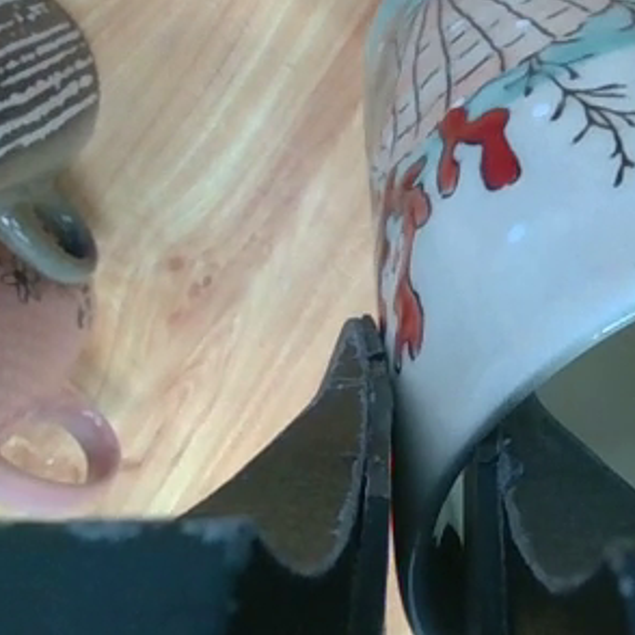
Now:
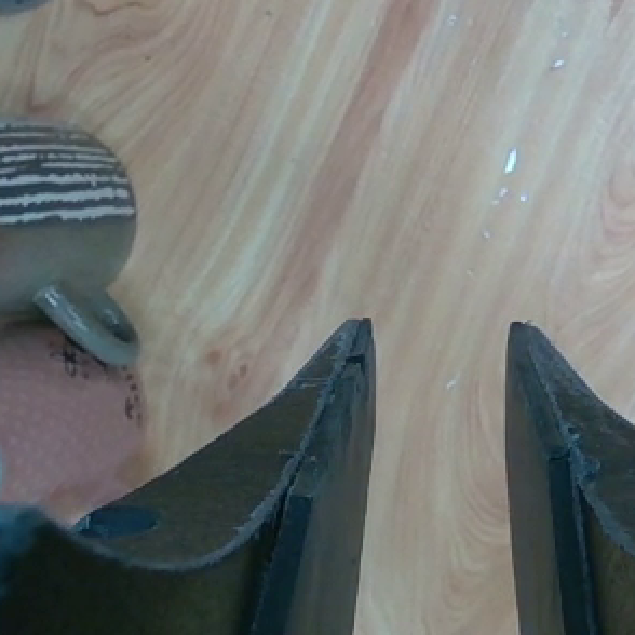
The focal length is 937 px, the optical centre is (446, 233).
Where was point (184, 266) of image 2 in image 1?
[151, 164]
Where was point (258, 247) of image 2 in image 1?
[238, 155]
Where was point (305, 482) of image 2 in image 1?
on the gripper
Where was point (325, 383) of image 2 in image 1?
on the gripper
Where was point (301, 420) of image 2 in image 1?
on the gripper
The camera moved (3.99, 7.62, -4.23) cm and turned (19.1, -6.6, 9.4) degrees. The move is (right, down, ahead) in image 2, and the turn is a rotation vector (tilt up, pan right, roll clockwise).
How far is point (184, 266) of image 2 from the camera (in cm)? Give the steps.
Match in image 1: (151, 164)
Lens distortion: small
Corrected for the turn = (151, 164) rotated by (-19.1, 6.6, -9.4) degrees = (276, 520)
Shift in y = 520 − 266 = 254 px
Pixels from centre = 520 − 233 = 287 px
Depth = (focal length × move down − pixels from centre × move ahead) / shift = (937 × 7.62 − 287 × (-4.23)) / 254 = (7139.94 − (-1214.01)) / 254 = 8353.95 / 254 = 32.9 cm
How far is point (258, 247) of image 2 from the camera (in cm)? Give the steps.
Match in image 1: (238, 155)
Lens distortion: small
Corrected for the turn = (238, 155) rotated by (-19.1, 6.6, -9.4) degrees = (360, 497)
Shift in y = 497 − 247 = 250 px
Pixels from centre = 497 − 233 = 264 px
Depth = (focal length × move down − pixels from centre × move ahead) / shift = (937 × 7.62 − 264 × (-4.23)) / 250 = (7139.94 − (-1116.72)) / 250 = 8256.66 / 250 = 33.0 cm
